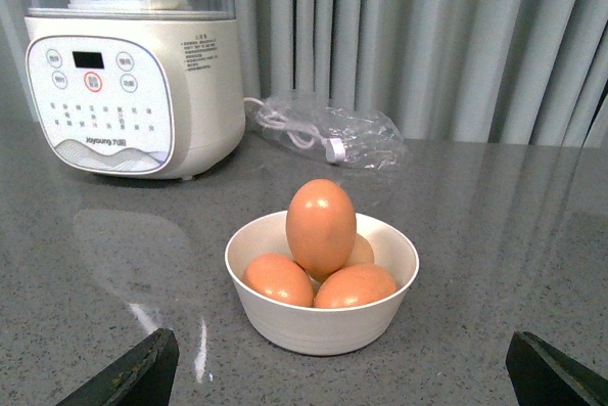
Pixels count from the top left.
If the gripper moves 50 millimetres in the direction it points, is it still short of the bowl located at (302,329), or not?

Yes.

Does the ray from the fingers go within 40 millimetres of the bowl located at (302,329)?

No.

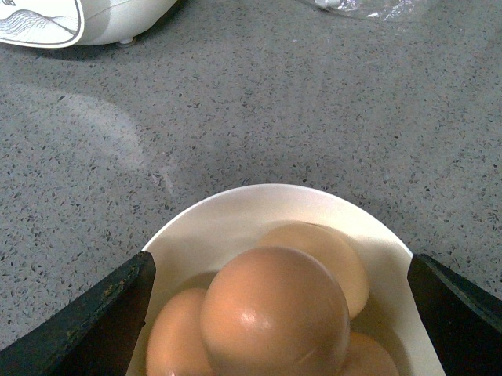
If the gripper moves 90 millimetres in the direction it points, is it still short of the bowl located at (223,225), or not?

No.

Does the ray from the fingers go within 47 millimetres of the bowl located at (223,225)?

Yes.

